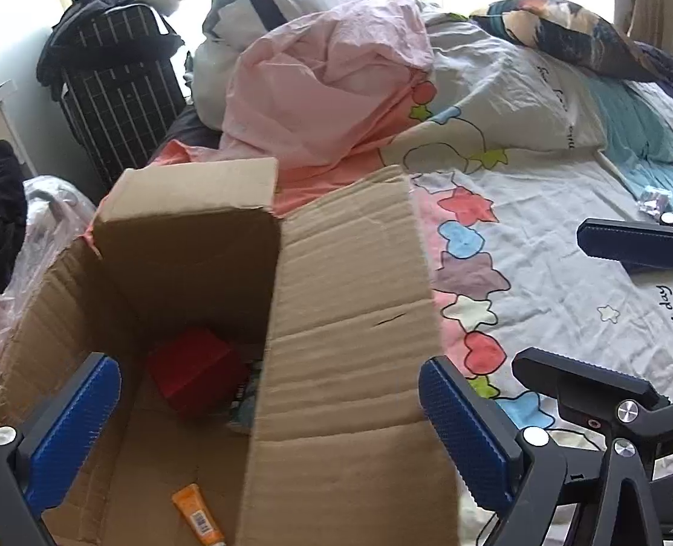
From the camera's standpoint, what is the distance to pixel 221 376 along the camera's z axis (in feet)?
0.92

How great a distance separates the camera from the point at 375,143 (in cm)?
54.2

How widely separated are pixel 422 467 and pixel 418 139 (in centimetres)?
52.0

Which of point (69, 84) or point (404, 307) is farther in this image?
point (69, 84)

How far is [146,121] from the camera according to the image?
76.1 cm

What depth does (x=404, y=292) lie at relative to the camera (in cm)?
15.0

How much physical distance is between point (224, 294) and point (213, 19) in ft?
1.85

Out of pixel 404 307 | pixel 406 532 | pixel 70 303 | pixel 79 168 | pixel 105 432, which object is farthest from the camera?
pixel 79 168

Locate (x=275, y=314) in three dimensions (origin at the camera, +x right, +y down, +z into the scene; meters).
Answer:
(-0.029, 0.020, 0.178)

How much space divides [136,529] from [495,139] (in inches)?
26.69

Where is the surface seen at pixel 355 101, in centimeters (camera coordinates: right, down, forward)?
(3.6, -25.0, 50.8)

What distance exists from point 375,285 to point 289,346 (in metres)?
0.05

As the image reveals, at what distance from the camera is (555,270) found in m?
0.39

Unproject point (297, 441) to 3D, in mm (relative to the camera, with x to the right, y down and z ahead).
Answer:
(-13, 63, 128)

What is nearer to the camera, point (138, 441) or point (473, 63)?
point (138, 441)

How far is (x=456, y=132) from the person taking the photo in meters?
0.53

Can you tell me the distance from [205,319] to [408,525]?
0.869 ft

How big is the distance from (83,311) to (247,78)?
41.3cm

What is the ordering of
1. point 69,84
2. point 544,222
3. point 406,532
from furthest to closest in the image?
1. point 69,84
2. point 544,222
3. point 406,532

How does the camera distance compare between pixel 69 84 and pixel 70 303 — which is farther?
pixel 69 84

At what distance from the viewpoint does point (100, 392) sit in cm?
8.5

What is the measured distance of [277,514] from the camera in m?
0.11

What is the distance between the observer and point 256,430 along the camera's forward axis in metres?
0.14
